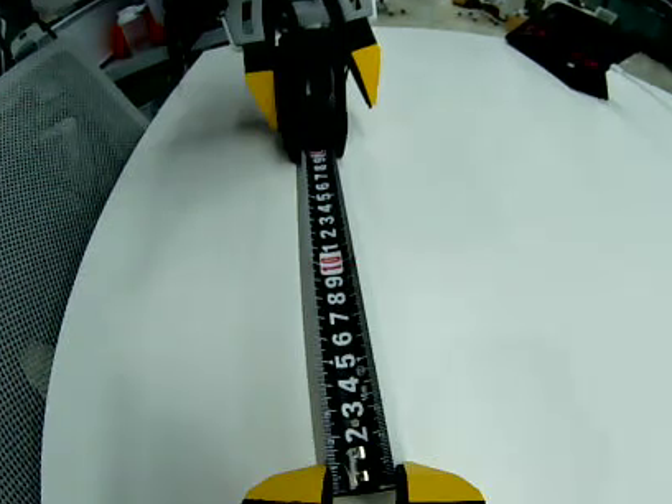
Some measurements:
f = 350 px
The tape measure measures 28 mm across.
